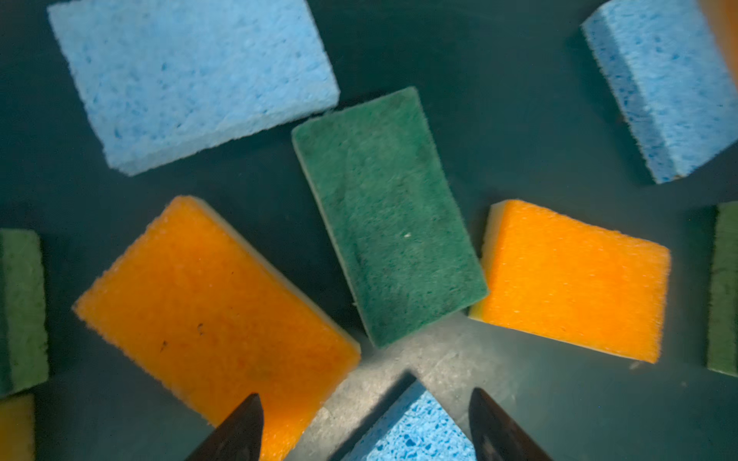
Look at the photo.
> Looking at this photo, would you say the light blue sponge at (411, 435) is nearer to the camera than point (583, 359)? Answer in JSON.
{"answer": true}
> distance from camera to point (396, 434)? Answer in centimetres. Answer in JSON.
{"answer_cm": 13.7}
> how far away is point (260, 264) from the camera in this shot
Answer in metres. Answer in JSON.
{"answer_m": 0.120}
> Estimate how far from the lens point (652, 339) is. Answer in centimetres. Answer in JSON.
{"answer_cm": 15.9}
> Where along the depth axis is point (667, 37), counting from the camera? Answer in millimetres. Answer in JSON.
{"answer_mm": 175}
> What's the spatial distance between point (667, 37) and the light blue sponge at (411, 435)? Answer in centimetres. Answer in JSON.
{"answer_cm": 29.2}
